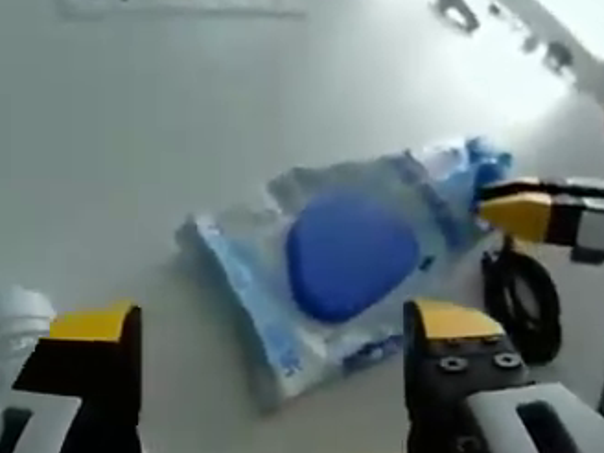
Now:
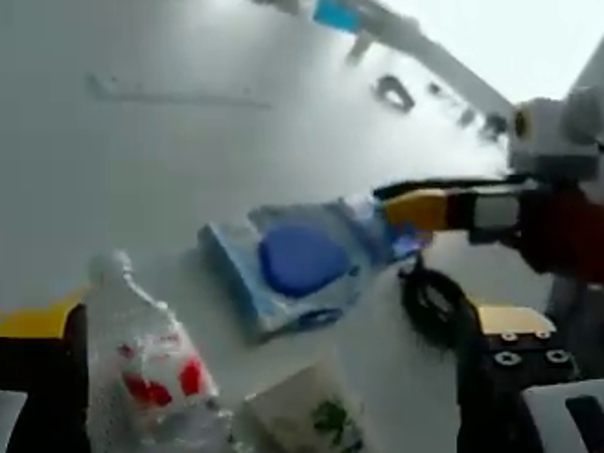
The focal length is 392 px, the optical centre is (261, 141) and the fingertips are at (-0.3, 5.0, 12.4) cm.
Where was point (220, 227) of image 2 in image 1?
[220, 217]
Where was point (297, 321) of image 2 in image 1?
[339, 368]
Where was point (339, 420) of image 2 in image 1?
out of view
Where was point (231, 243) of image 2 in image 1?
[237, 244]
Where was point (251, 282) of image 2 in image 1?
[266, 312]
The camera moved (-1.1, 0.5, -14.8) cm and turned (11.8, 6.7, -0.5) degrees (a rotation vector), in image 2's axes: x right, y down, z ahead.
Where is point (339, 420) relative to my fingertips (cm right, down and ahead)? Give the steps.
Same point in image 1: out of view, so can't triangulate
Depth by eye ≈ 19.1 cm
Right of the camera ≈ 4.8 cm
Down from the camera ≈ 17.0 cm
From the fingertips = (right, down, depth) - fingertips = (4.8, 17.0, 19.1) - (-0.3, 5.0, 12.4) = (5.1, 12.0, 6.7) cm
Between the fingers? no
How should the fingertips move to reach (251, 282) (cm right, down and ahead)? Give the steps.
Same point in image 1: (266, 312)
Lens distortion: small
Without the rotation = (266, 312) rotated by (-11.8, -6.7, 0.5) degrees = (216, 421)
Shift in y = 421 - 282 = 139 px
Pixels from centre = 421 - 141 = 280 px
Depth = (focal length × move down - pixels from centre × move ahead) / shift = (392 × 0.5 - 280 × (-14.8)) / 139 = (196 - (-4144)) / 139 = 4340 / 139 = 31.2 cm
Right of the camera ≈ -0.9 cm
Down from the camera ≈ 11.7 cm
From the fingertips = (right, down, depth) - fingertips = (-0.9, 11.7, 31.2) - (-0.3, 5.0, 12.4) = (-0.6, 6.7, 18.8) cm
Between the fingers? no
